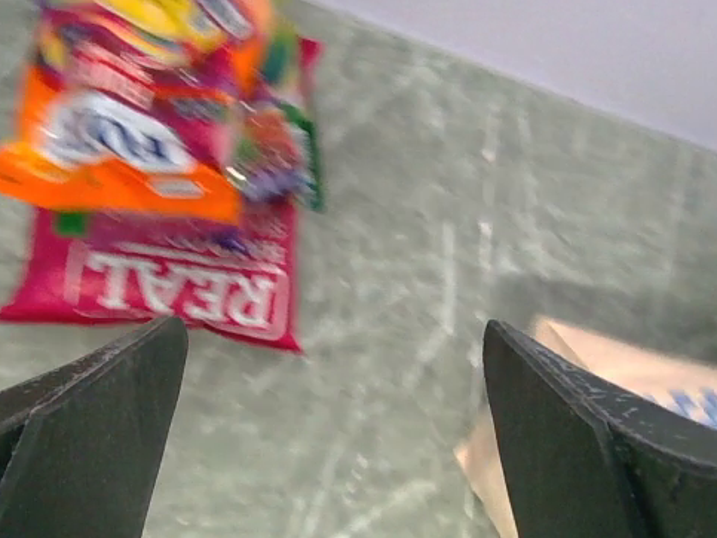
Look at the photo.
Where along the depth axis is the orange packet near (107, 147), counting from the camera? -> 0.285 meters
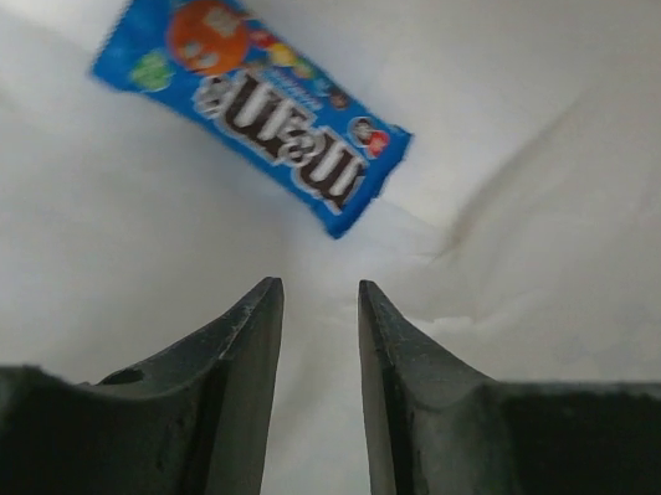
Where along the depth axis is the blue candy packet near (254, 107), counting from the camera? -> 0.202 meters
